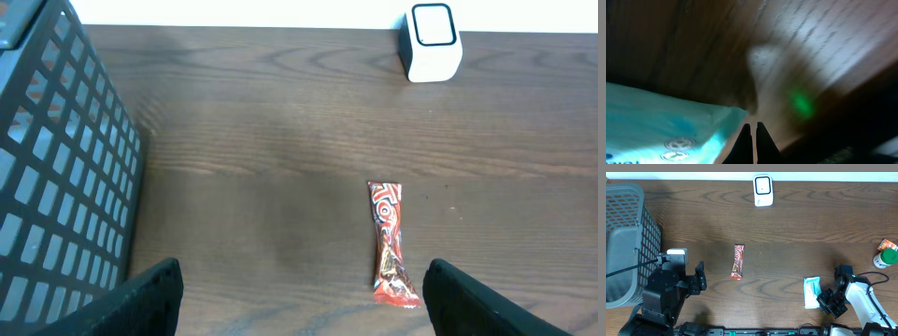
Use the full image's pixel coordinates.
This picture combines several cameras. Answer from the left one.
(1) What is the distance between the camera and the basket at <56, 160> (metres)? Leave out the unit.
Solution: 0.250
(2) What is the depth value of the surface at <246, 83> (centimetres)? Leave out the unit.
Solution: 54.9
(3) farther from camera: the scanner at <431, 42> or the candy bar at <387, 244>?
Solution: scanner
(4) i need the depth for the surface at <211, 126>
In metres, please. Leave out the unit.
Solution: 0.501
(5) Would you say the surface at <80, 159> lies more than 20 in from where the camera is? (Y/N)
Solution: N
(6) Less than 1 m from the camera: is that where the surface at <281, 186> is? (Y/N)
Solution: Y
